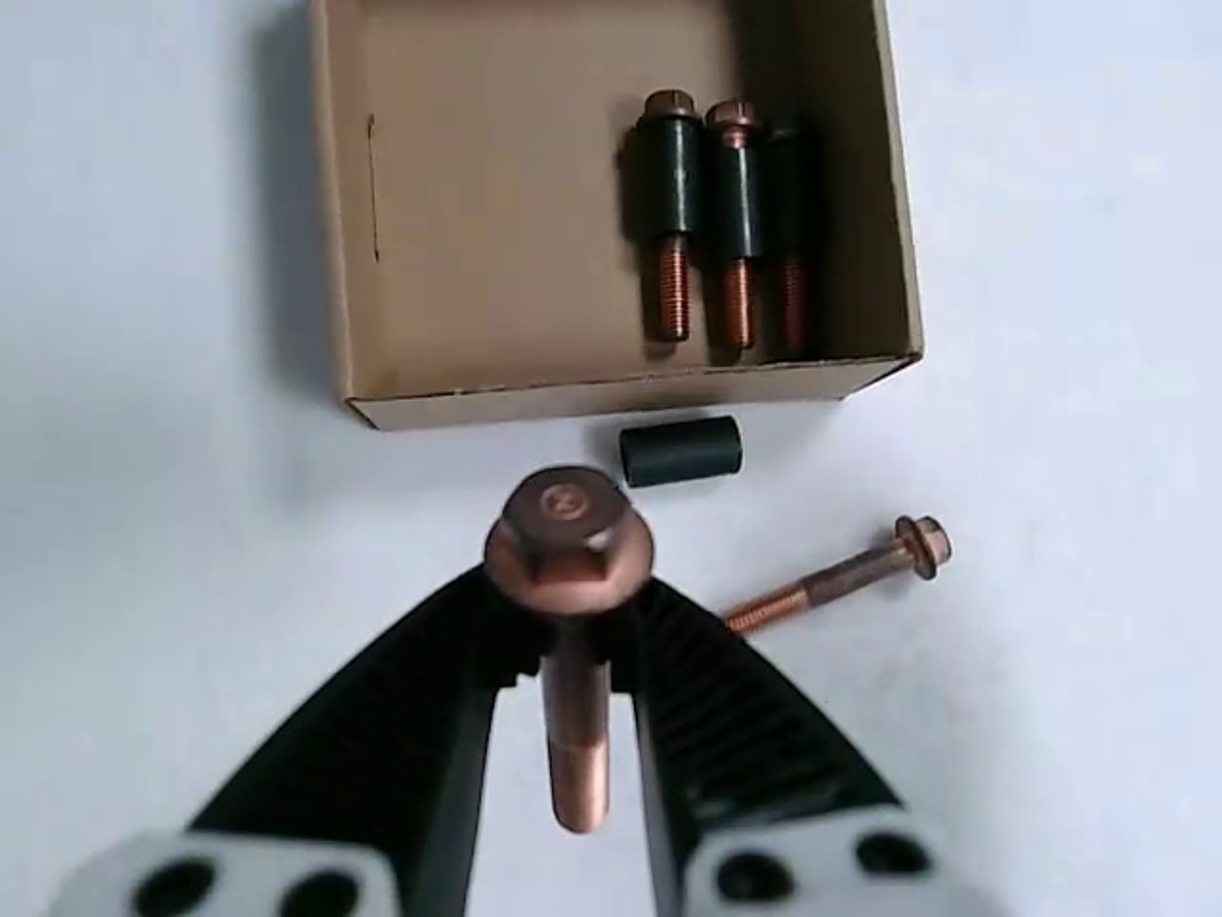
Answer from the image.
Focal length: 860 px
### The loose sleeve @ column 682, row 455 less wide than 4.4cm?
Yep.

### How long is it, the loose sleeve @ column 682, row 455? A rough figure will do.
Approx. 4cm.

### how far between the copper bolt @ column 575, row 719 and the loose bolt @ column 841, row 572
A rough figure will do.
Approx. 17cm.

### Which is farther out, the loose sleeve @ column 682, row 455 or the copper bolt @ column 575, row 719?
The loose sleeve.

### I want to know how far the loose sleeve @ column 682, row 455 is from the cardboard box @ column 497, row 190. A rough figure will do.
Approx. 11cm.

